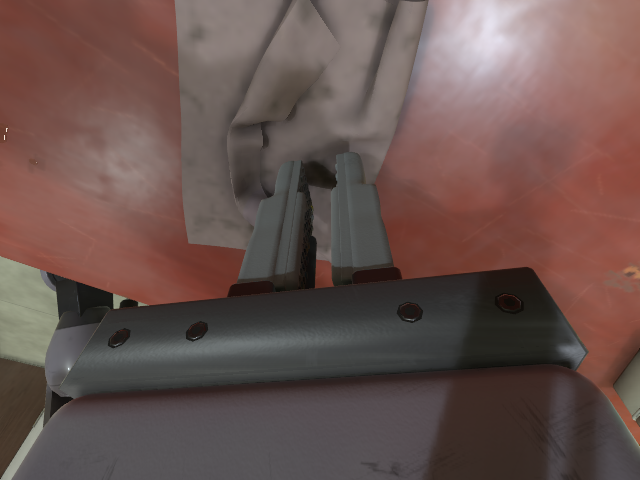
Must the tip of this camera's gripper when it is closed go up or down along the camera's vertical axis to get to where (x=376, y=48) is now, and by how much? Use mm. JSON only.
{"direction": "up", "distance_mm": 48}

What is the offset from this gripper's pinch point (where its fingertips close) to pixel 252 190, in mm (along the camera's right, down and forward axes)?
(-36, 2, 10)

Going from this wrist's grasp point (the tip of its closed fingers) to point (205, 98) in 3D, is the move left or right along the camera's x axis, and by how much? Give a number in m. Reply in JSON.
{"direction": "left", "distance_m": 0.051}

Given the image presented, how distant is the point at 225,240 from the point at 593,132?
193 millimetres

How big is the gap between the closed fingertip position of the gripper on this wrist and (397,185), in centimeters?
4.1

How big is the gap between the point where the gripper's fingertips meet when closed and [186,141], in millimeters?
68

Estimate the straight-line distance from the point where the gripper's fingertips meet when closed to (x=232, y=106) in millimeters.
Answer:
53

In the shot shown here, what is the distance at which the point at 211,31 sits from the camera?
0.402 feet

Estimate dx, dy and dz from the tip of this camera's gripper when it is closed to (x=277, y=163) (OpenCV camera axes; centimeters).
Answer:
(-2.3, -1.1, 0.6)

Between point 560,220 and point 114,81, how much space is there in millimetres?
232

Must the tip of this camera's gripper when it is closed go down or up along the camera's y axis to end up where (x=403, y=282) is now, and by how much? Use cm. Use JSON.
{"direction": "down", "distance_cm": 3.5}

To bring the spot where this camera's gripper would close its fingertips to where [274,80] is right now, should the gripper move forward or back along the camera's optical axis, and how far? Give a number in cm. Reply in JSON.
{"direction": "back", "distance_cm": 2.7}

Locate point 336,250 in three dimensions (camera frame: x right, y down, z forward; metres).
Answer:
(0.005, 0.003, 0.094)

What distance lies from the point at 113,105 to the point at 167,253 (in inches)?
3.56

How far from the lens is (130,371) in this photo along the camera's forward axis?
0.062 meters

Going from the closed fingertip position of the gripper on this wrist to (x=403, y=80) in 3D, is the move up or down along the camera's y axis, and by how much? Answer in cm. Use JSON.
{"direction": "up", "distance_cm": 3.5}

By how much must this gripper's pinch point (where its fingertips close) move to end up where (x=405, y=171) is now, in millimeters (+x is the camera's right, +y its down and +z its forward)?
(41, -8, 10)

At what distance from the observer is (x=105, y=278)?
0.716 feet

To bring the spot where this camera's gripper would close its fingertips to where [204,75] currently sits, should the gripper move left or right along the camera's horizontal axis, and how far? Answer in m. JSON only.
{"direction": "left", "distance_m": 0.050}

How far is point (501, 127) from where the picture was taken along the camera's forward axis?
14.5 centimetres
